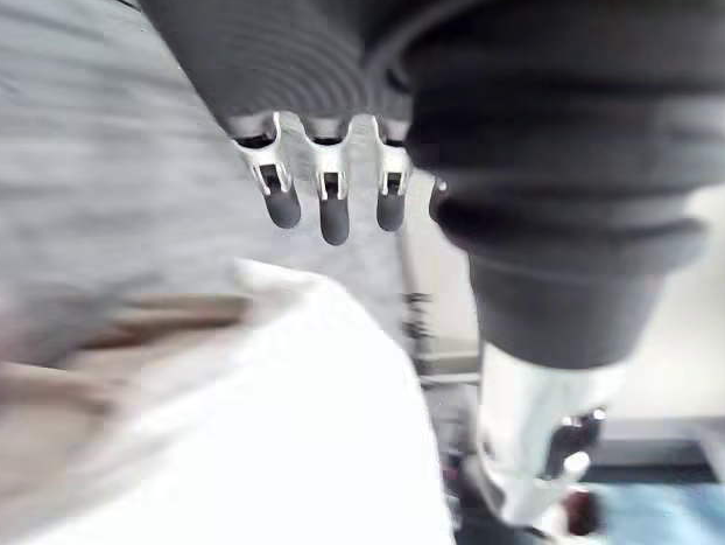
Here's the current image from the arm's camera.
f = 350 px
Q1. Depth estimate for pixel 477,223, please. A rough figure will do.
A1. about 6 centimetres

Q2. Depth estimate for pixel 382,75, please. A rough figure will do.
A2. about 5 centimetres

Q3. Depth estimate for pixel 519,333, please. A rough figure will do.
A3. about 8 centimetres

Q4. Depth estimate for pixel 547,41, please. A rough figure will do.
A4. about 4 centimetres

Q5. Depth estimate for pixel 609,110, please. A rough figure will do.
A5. about 4 centimetres

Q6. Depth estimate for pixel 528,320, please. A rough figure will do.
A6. about 7 centimetres

